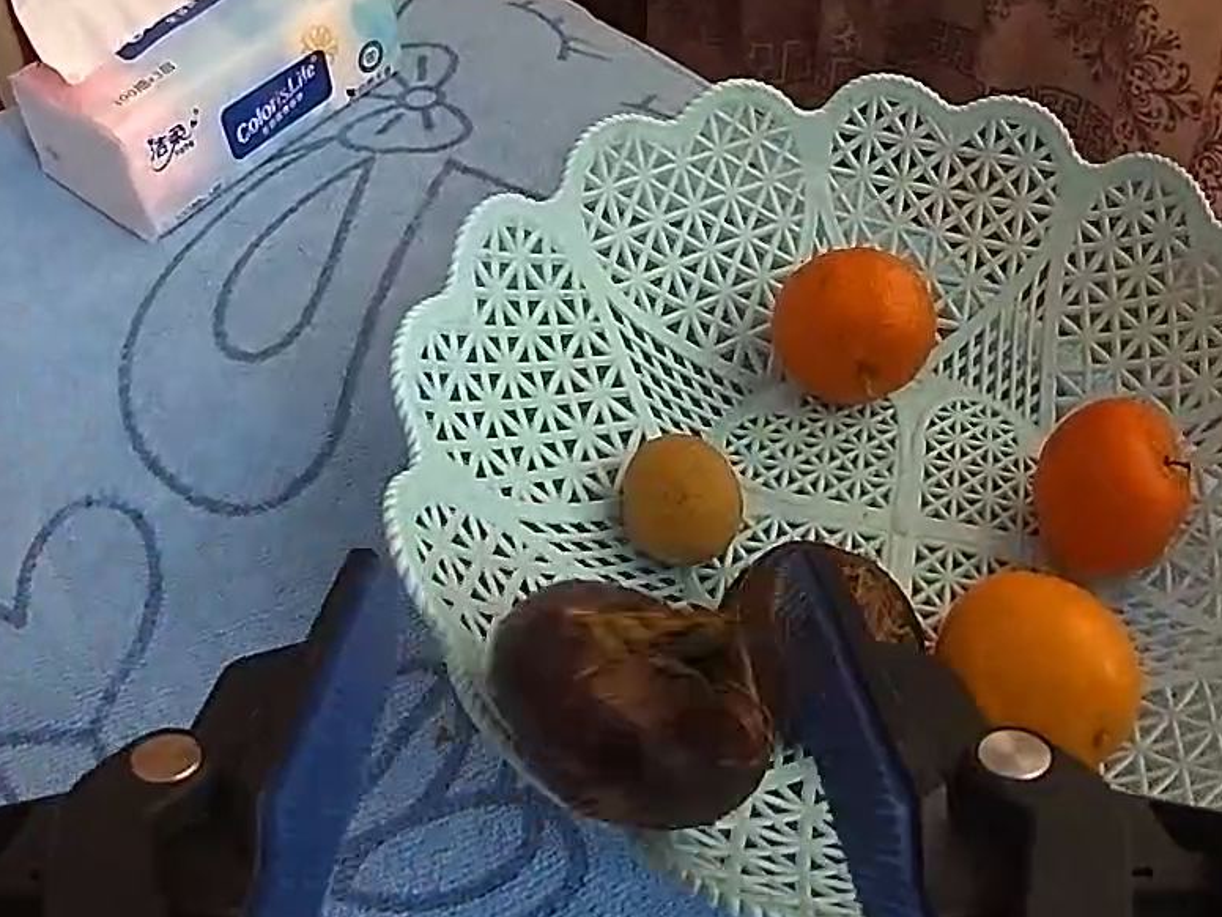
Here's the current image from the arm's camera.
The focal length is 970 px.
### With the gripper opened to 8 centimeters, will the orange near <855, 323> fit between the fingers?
yes

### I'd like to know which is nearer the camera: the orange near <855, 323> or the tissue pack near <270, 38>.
the orange

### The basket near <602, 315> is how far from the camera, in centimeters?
approx. 23 centimeters

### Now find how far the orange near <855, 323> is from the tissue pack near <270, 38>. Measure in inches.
approx. 9 inches

